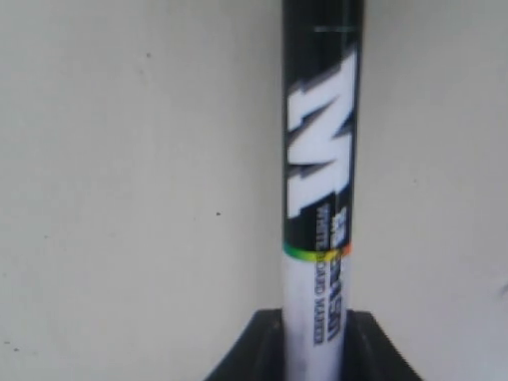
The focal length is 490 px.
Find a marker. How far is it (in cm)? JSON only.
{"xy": [321, 29], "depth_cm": 8.1}
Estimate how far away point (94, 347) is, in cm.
18.9
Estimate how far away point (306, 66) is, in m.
0.084
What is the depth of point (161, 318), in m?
0.184
